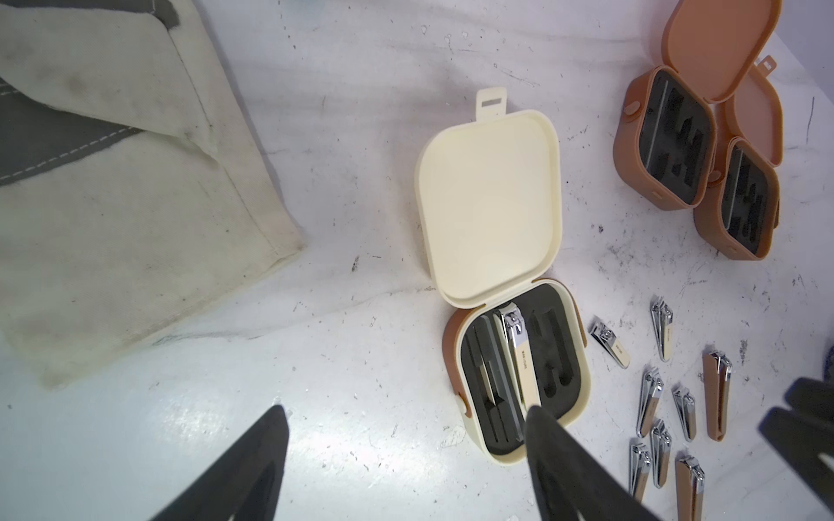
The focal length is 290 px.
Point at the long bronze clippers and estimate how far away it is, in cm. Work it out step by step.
Pixel: (717, 396)
Opposite edges: (716, 350), (721, 441)
Apparent size = sqrt((721 - 716)**2 + (441 - 350)**2) = 91 px
Real size ~ 9.1 cm
Depth = focal length * real size / apparent size = 290 * 9.1 / 91 = 29.0 cm
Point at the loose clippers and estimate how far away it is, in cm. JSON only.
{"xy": [610, 341], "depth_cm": 25.1}
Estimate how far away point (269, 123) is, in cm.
17.3
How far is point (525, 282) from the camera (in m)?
0.21
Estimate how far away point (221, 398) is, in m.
0.16
